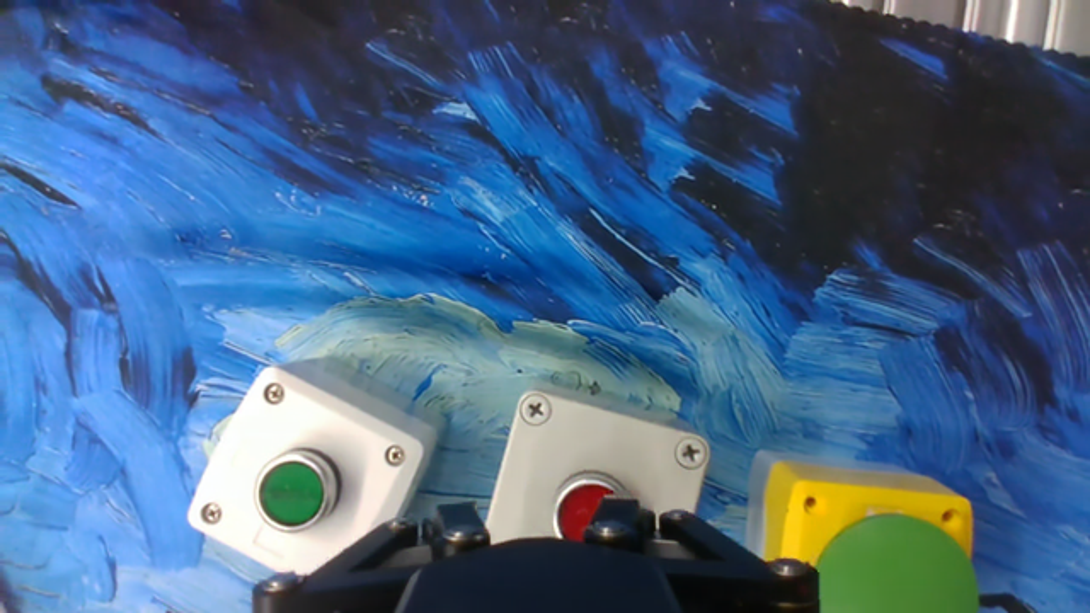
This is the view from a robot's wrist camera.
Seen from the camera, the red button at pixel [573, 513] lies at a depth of 26.6 centimetres.
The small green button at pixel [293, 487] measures 2.3 centimetres across.
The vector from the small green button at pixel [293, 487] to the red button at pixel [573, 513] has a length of 10.1 centimetres.
